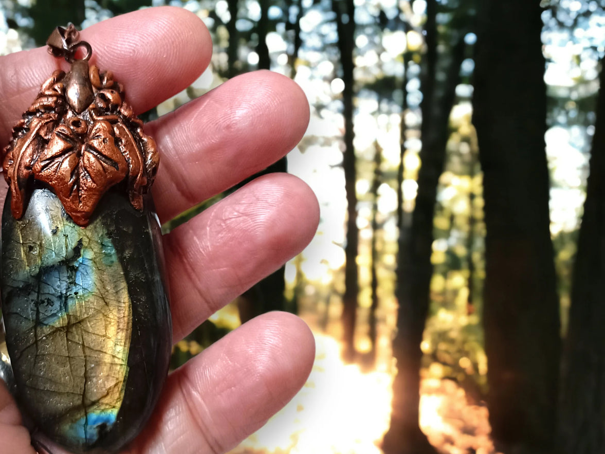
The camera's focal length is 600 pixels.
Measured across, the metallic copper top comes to 2.5 centimetres.
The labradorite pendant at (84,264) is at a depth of 10.4 centimetres.
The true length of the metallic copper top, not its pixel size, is 3.5 centimetres.
